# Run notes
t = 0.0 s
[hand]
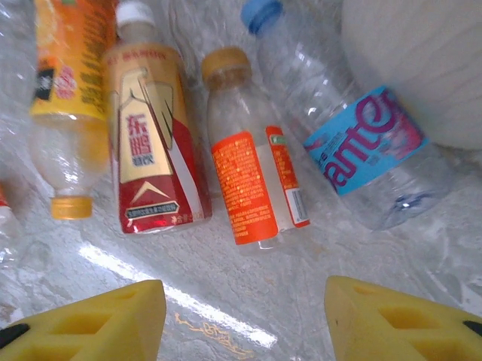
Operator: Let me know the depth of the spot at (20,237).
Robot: 28.3 cm.
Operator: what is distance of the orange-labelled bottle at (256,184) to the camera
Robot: 19.9 cm.
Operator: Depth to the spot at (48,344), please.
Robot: 5.8 cm.
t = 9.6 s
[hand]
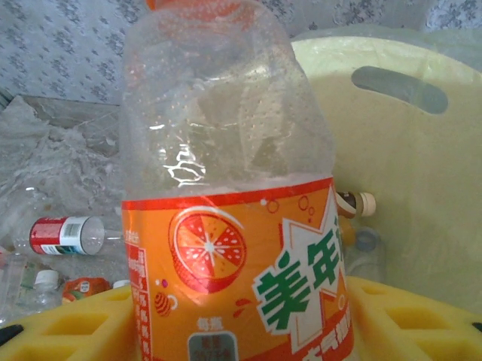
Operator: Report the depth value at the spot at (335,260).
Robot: 6.4 cm.
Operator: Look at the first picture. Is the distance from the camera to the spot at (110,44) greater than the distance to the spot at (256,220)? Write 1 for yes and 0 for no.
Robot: 1
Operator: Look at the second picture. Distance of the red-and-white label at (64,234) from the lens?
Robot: 46.2 cm.
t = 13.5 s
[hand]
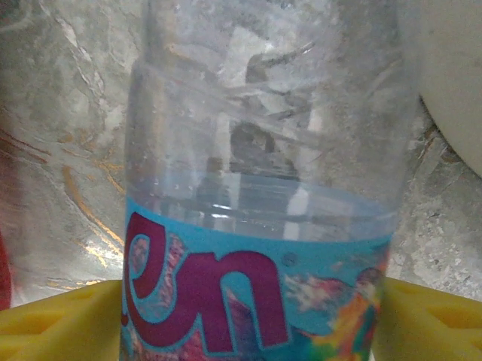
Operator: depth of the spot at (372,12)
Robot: 10.9 cm.
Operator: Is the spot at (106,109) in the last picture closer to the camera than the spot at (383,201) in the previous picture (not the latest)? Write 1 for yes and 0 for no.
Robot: 1
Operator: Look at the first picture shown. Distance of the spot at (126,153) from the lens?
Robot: 20.5 cm.
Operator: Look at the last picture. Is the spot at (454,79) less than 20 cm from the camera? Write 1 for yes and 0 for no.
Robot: 1
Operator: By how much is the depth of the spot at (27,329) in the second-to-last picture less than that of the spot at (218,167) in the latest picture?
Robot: 5.1 cm.
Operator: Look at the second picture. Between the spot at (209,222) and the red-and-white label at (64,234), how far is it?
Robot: 49.8 cm.
